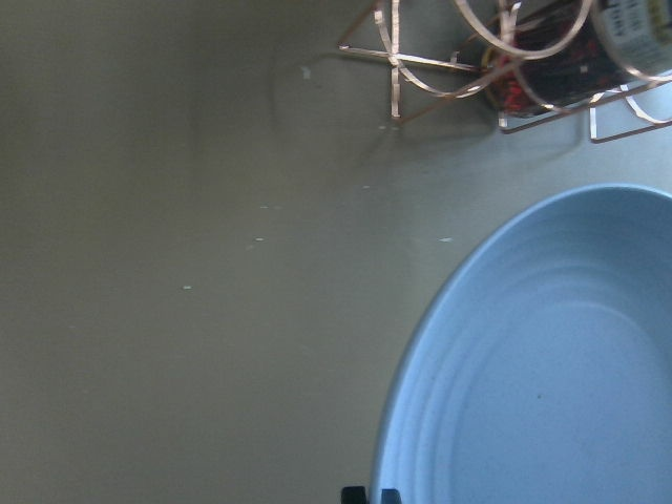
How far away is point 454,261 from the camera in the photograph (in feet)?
1.135

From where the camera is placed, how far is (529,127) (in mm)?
373

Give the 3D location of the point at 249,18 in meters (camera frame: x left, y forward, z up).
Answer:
(0.052, 0.294, 0.142)

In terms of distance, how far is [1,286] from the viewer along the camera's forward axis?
0.244 metres

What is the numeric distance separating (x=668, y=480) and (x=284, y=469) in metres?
0.202

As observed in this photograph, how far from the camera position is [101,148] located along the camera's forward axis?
0.263m

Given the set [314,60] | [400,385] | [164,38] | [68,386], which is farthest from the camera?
[314,60]

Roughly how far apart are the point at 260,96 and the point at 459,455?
0.735 ft

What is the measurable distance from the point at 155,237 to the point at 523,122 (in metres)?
0.277

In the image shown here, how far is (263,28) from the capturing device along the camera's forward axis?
0.297 metres

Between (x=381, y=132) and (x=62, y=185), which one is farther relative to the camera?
(x=381, y=132)

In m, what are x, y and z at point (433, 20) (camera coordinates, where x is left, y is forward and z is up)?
(-0.067, 0.341, 0.164)

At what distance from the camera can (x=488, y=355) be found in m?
0.204

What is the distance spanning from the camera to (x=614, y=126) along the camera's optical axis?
406 millimetres

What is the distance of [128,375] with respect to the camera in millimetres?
264

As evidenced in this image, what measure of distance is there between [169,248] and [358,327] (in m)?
0.126

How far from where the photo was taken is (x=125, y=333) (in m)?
0.264

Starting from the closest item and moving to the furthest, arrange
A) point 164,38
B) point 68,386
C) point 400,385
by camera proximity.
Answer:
point 400,385 < point 68,386 < point 164,38

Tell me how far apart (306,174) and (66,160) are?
0.434ft

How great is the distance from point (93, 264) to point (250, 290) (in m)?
0.085

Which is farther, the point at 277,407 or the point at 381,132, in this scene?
the point at 381,132

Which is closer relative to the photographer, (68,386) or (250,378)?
(68,386)

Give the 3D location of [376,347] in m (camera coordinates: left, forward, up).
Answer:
(-0.026, 0.321, -0.061)
